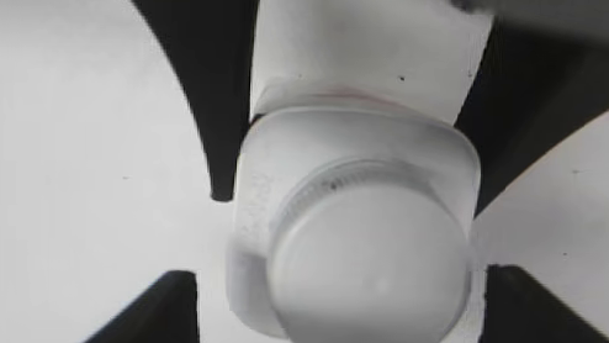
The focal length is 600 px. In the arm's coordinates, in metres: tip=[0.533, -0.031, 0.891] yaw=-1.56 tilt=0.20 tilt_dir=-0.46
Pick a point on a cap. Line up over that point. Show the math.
Cap: at (366, 274)
Going straight down, the gripper lands at: (344, 316)
Error right in the image ≈ 0.004 m
Error up in the image ≈ 0.009 m
Image right, in the arm's axes = (cos(yaw), sin(yaw)) = (cos(-1.56), sin(-1.56)) = (0.011, -1.000)
Image up, in the arm's axes = (-sin(yaw), cos(yaw)) = (1.000, 0.011)
Move = error right × image right + error up × image up = 0.004 × (0.011, -1.000) + 0.009 × (1.000, 0.011) = (0.009, -0.004) m
Target = tip + move = (0.533, -0.031) + (0.009, -0.004) = (0.542, -0.035) m
Length of the move = √(0.009² + (-0.004)²) = 0.010 m
Lined up to begin with (within 0.02 m)? 0.010 < 0.02, so yes
